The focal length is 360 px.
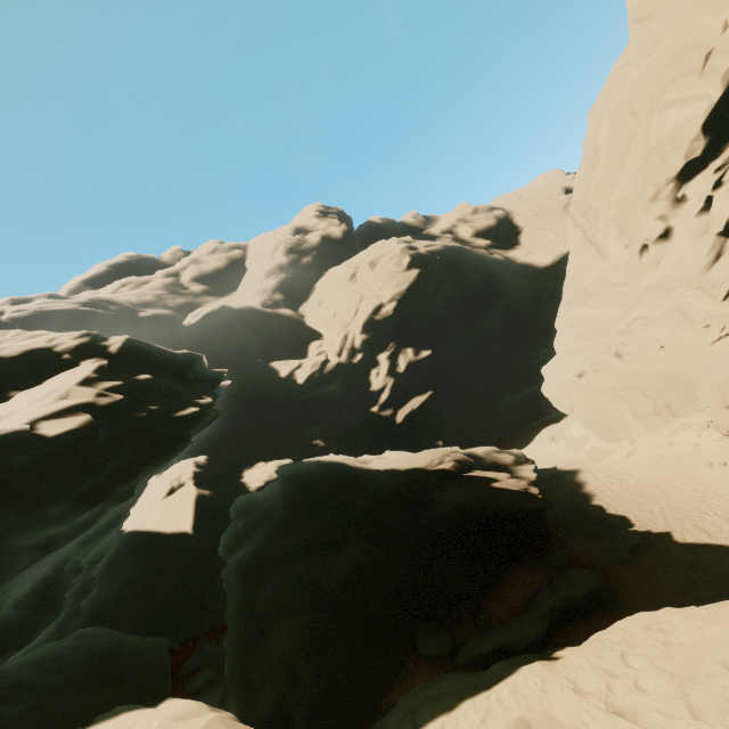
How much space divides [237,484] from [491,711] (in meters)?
40.2

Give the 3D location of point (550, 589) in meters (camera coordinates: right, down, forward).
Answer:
(7.60, 9.19, 14.88)

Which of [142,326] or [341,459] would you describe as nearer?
[341,459]

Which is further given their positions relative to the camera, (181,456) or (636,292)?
(181,456)

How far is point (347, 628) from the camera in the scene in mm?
15508

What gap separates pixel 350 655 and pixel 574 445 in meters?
23.9

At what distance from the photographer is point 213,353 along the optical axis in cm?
6431

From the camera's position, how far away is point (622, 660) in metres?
5.83

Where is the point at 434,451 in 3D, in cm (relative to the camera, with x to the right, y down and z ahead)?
(408, 508, 2125)

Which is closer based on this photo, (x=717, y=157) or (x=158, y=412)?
(x=158, y=412)

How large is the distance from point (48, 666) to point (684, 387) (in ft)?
129

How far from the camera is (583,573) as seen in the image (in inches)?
579

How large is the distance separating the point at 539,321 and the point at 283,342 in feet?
151

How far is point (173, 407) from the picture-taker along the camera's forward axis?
40.2 feet

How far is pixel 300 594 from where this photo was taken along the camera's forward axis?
1672 cm

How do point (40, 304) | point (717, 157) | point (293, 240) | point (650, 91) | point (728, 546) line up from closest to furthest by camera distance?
point (728, 546) < point (717, 157) < point (650, 91) < point (40, 304) < point (293, 240)

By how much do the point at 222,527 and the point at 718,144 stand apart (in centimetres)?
4619

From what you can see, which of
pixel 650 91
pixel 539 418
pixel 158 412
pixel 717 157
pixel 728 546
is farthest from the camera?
pixel 539 418

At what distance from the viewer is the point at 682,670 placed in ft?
16.8

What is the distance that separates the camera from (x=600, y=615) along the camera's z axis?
524 inches

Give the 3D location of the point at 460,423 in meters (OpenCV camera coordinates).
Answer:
(14.48, 8.83, 54.84)

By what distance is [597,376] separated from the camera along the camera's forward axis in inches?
1048

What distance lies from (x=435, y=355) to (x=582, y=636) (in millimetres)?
44549
